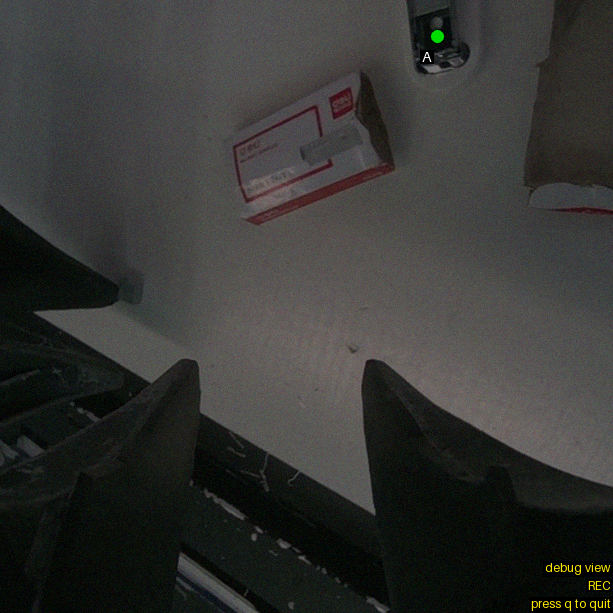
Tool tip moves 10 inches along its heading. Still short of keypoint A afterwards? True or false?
False.
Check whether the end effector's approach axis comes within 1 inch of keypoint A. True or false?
False.
